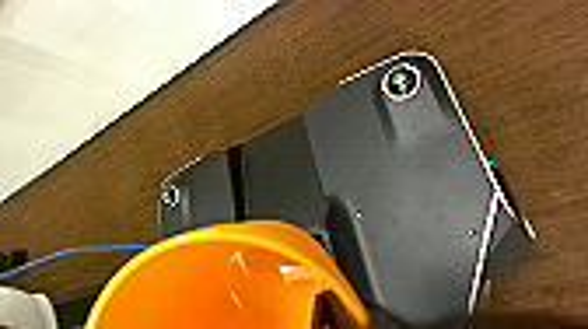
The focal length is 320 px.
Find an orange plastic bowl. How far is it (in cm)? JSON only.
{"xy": [232, 281], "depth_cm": 15.5}
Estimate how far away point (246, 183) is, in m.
0.67
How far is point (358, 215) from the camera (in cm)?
47.0
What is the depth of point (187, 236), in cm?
12.2
